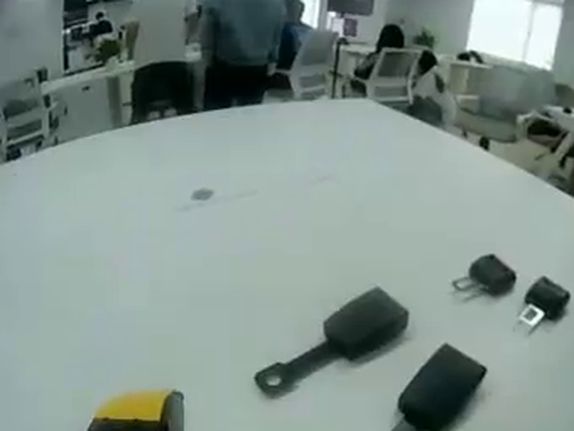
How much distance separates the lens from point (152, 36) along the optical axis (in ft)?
7.244

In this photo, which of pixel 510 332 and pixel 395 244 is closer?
pixel 510 332

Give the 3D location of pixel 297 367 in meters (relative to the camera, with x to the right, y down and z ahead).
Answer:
(0.005, 0.134, 0.299)

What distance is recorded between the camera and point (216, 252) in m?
0.460

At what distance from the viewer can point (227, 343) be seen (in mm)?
330

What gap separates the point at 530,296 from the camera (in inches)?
13.25

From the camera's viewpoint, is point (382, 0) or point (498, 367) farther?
point (382, 0)

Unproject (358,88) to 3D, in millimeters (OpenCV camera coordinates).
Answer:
(636, -1206, 3192)

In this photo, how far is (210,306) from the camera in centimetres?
37.5

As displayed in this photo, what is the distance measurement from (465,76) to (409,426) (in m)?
4.222

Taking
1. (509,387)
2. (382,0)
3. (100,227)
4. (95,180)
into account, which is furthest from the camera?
(382,0)

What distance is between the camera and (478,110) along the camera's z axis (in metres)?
2.628

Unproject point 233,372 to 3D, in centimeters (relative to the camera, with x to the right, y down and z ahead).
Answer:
(-5.4, 13.9, 30.1)

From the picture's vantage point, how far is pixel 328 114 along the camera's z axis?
108.5 centimetres

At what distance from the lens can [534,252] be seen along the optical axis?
430 millimetres

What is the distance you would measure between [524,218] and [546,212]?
3.02 inches

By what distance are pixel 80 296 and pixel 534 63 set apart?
199.41 inches

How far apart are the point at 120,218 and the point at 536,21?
5108mm

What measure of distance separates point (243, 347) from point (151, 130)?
0.817m

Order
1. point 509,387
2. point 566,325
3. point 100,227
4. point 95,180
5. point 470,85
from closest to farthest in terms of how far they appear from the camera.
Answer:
1. point 509,387
2. point 566,325
3. point 100,227
4. point 95,180
5. point 470,85

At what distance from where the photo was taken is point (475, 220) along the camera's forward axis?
20.34 inches

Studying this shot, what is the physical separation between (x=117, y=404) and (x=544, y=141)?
2617mm

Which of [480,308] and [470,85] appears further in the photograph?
[470,85]
